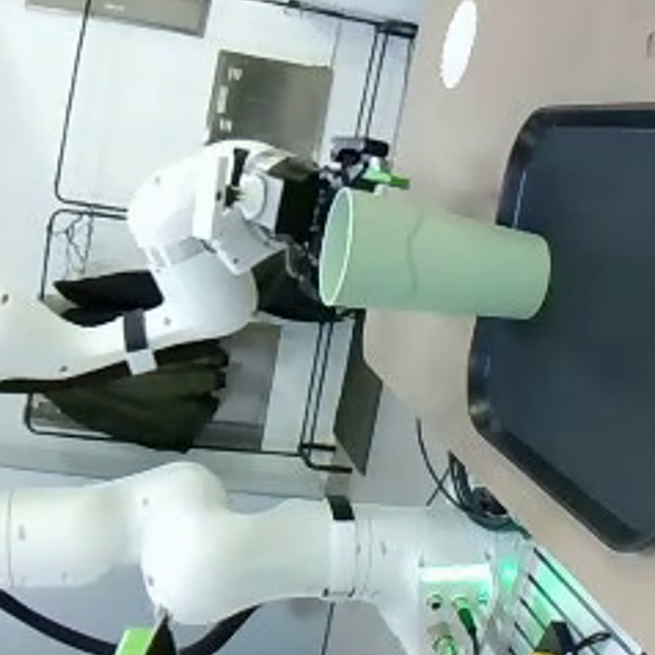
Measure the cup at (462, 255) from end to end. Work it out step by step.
Real size ≈ 16.8 cm
Endpoints: (324, 246), (549, 261)
Size in pixels = √((549 − 324)² + (261 − 246)²) = 225 px
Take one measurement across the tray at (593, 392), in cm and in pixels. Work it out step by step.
Real size ≈ 26.7 cm
Endpoints: (568, 509), (644, 106)
Size in pixels = √((644 − 568)² + (509 − 106)²) = 410 px
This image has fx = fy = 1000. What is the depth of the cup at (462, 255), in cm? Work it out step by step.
Distance from the camera = focal length × real size / size in pixels = 1000 × 16.8 / 225 = 74.7 cm
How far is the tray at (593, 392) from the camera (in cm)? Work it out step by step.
Distance from the camera = focal length × real size / size in pixels = 1000 × 26.7 / 410 = 65.1 cm
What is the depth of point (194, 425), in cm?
431.1
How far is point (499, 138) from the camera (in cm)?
87.3
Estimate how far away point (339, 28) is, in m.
4.216
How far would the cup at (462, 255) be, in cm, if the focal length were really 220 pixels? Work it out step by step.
Distance from the camera = focal length × real size / size in pixels = 220 × 16.8 / 225 = 16.4 cm
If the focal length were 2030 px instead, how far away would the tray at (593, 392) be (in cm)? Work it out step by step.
Distance from the camera = focal length × real size / size in pixels = 2030 × 26.7 / 410 = 132.2 cm
